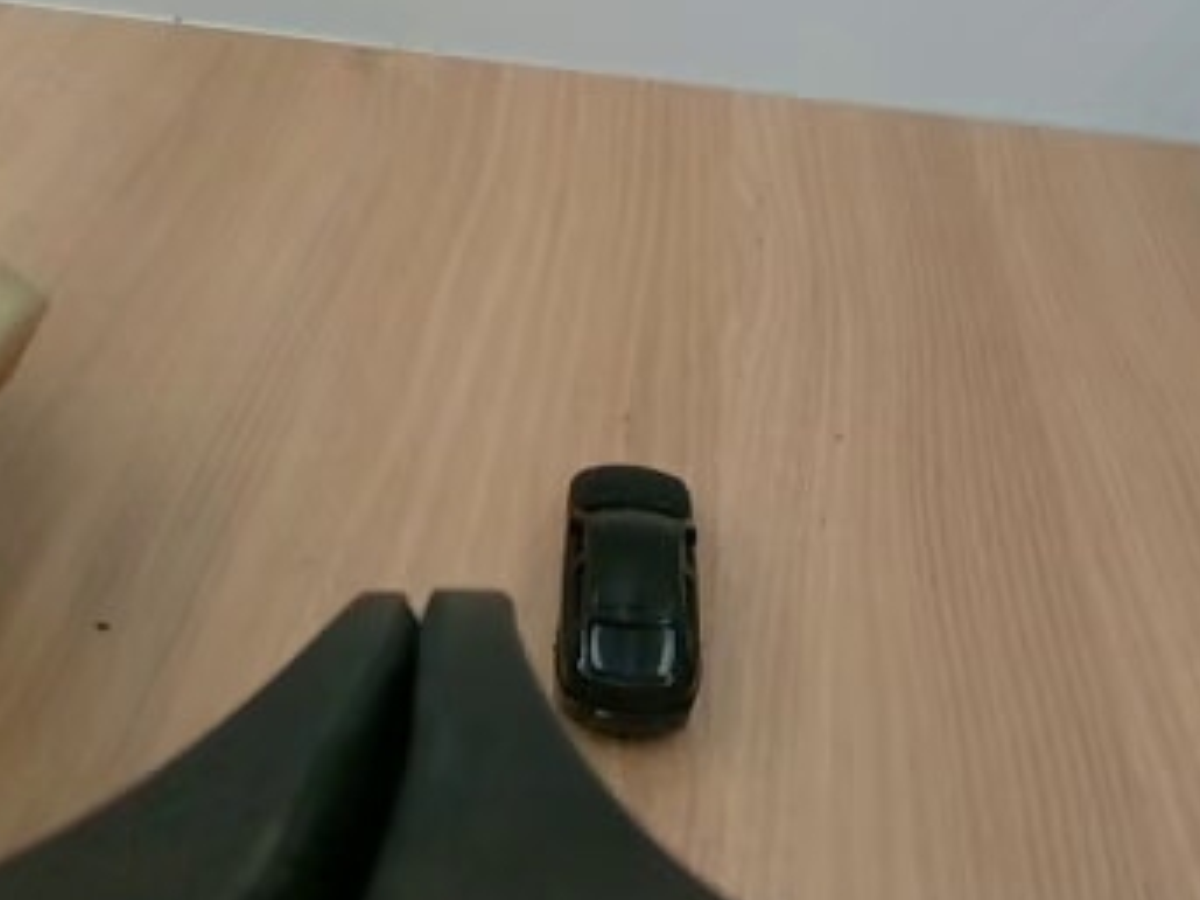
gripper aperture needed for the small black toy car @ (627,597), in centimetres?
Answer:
2.6 centimetres
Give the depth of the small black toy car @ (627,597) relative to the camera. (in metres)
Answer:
0.260 metres
